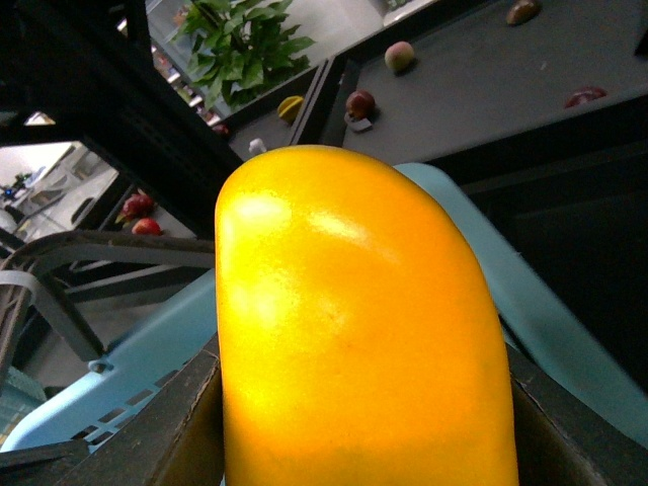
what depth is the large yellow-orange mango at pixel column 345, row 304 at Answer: 66 millimeters
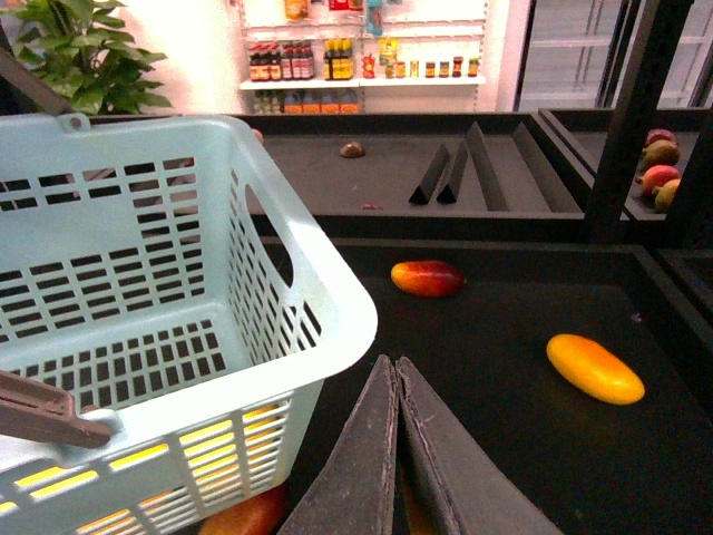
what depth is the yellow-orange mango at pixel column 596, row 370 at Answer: 558 millimeters
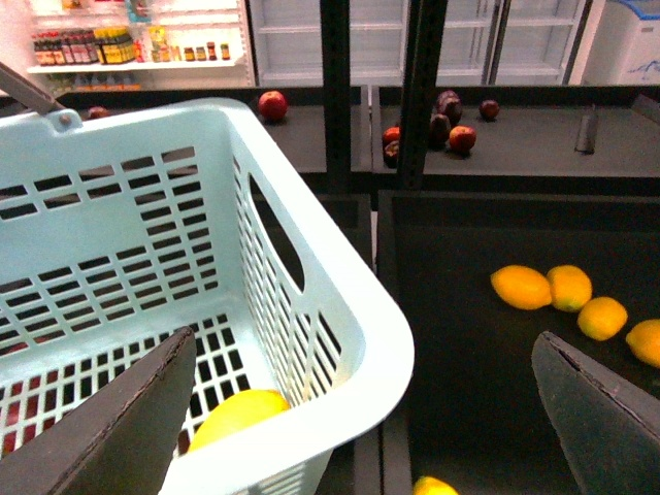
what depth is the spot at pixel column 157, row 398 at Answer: 80 millimeters
